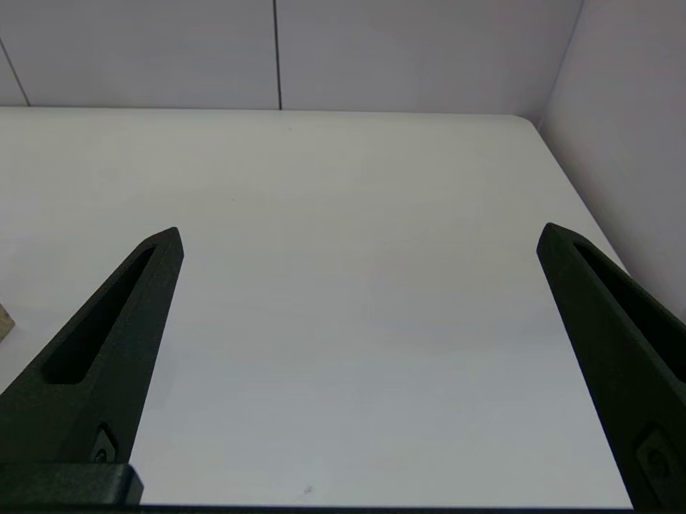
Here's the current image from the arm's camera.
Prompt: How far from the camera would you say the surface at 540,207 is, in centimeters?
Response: about 53 cm

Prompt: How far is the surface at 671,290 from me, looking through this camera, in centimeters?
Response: about 42 cm

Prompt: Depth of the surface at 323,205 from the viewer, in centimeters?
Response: about 52 cm

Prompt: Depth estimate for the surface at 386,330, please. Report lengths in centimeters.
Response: about 39 cm

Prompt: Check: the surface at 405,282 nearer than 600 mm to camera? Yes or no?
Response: yes

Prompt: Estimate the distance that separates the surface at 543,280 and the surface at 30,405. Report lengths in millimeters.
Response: about 440 mm

